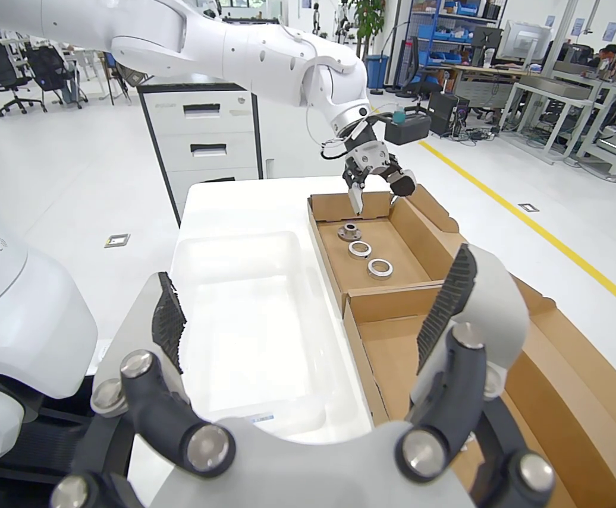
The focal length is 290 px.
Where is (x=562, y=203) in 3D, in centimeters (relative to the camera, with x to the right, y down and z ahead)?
(217.1, -43.6, 227.7)

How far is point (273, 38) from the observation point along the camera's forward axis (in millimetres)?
446

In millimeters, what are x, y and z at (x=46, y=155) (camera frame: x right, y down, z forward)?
(-2416, -902, 2618)

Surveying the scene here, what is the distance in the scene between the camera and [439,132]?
3464 millimetres

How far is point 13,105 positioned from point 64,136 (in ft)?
6.33

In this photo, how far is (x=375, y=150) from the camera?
50.1cm

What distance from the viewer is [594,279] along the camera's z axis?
156.1 centimetres

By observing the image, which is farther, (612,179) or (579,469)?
(612,179)

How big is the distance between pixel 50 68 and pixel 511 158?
5.42m

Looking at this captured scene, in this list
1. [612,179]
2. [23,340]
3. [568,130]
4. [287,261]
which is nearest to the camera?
[23,340]

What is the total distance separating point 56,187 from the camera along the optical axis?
2.14 m

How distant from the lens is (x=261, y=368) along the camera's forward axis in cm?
41.5

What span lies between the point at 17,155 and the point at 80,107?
167.1 cm

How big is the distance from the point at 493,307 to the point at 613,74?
4.84m

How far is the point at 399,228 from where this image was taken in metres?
0.69

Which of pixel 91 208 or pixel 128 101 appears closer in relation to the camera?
pixel 91 208

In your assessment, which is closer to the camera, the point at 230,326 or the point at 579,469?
the point at 579,469

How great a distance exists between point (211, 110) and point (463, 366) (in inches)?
45.35

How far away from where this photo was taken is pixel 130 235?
170.2cm

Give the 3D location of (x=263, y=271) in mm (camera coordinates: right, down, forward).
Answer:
(-94, 34, 568)

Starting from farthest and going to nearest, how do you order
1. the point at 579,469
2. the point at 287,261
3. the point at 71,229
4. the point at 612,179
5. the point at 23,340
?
the point at 612,179 → the point at 71,229 → the point at 287,261 → the point at 23,340 → the point at 579,469

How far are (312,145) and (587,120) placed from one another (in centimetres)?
396.4

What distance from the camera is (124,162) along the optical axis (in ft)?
8.15
